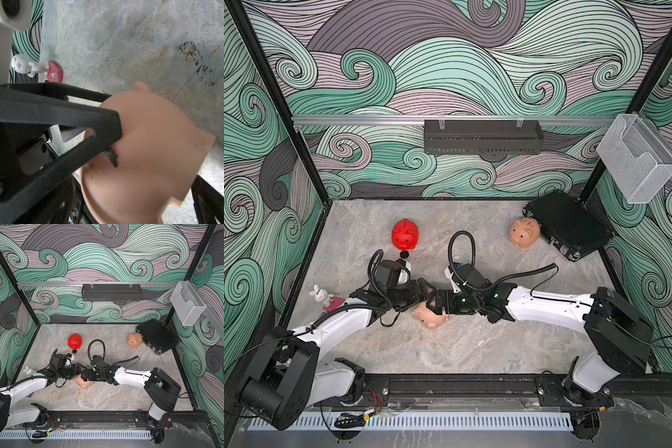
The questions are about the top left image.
What planar nudge makes the fingers point straight at the white bunny toy at (25, 65)? Answer in metres. A rough figure will do. Tell me briefly.
Translate 0.26 m left and 0.04 m up.

What's the range from the camera to the white bunny toy at (25, 65)? Answer in metres. A rough figure will do. Tell me briefly.
I'd estimate 0.31 m.

